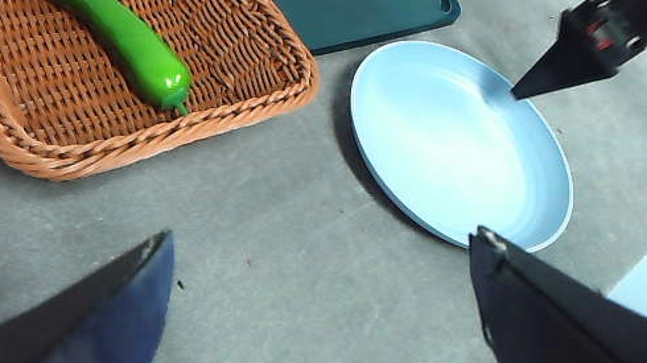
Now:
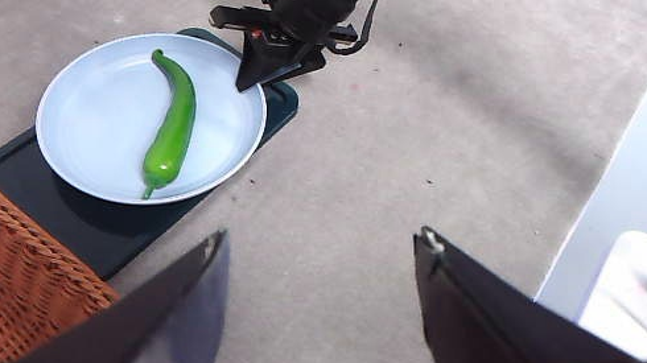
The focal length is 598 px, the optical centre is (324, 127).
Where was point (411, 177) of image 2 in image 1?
[548, 120]
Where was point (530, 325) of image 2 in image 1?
on the gripper
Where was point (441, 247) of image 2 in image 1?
on the gripper
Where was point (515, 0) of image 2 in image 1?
out of view
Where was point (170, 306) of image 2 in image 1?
on the gripper
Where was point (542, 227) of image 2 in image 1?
out of view
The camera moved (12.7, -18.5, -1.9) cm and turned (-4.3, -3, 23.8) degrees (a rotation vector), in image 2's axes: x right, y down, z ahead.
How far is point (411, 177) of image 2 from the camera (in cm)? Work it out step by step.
Same point in image 1: (548, 120)
Lens distortion: small
With the camera's turn undone = (548, 120) rotated by (4.3, 3, -23.8) degrees = (554, -24)
Parallax in y = -24 - 177 = -201 px
Pixels from centre = -24 - 127 = -151 px
Depth = (focal length × move down - pixels from centre × move ahead) / parallax = (598 × (-18.5) - (-151) × (-1.9)) / (-201) = (-11063 - 286.9) / (-201) = -11349.9 / (-201) = 56.5 cm
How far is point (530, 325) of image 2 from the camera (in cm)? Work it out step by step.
Same point in image 1: it moves with the camera, so can't triangulate
Depth ≈ 8.8 cm
